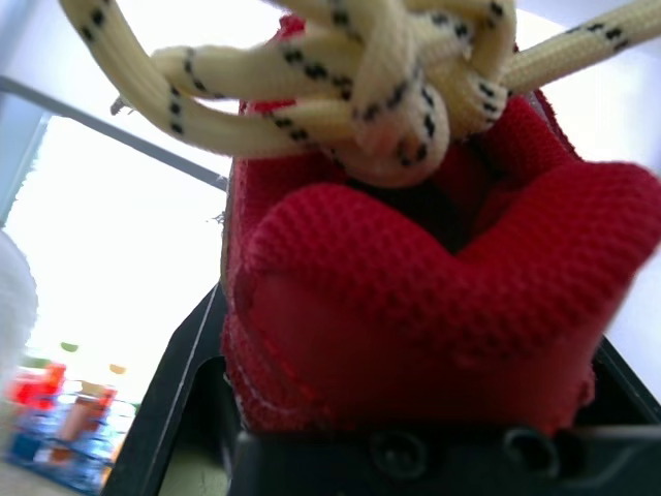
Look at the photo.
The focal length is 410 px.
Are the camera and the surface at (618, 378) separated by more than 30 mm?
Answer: yes
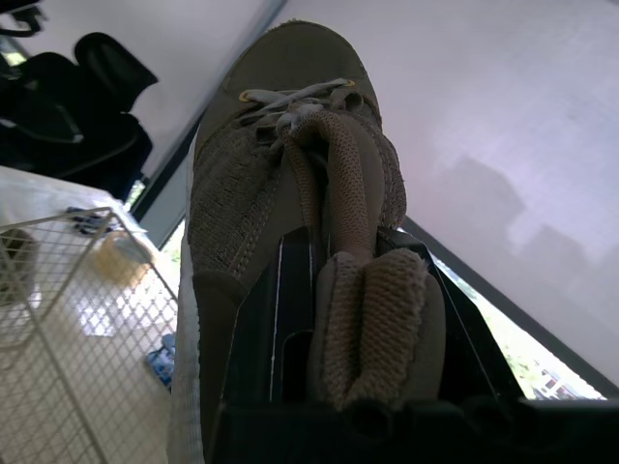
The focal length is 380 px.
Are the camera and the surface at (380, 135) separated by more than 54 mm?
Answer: yes
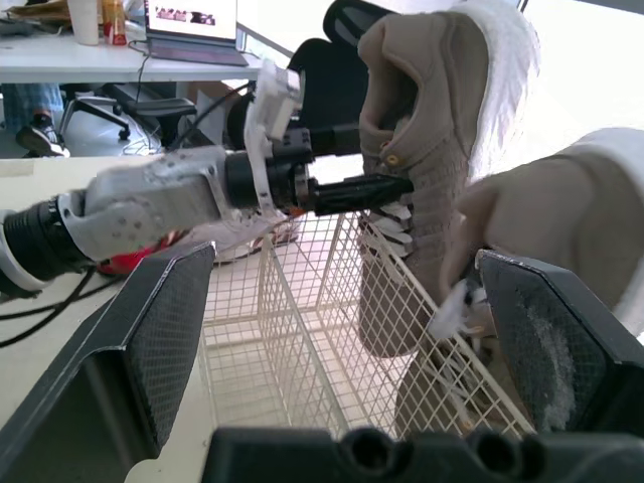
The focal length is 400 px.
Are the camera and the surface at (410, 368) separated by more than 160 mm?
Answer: yes
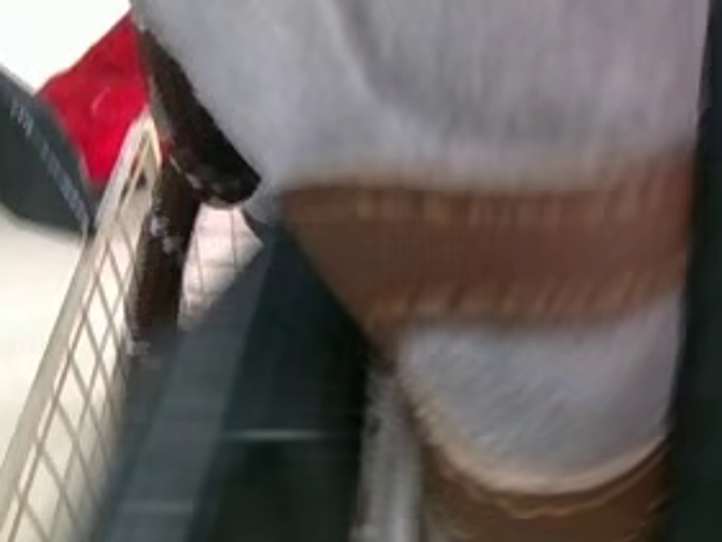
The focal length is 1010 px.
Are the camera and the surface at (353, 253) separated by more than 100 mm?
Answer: no
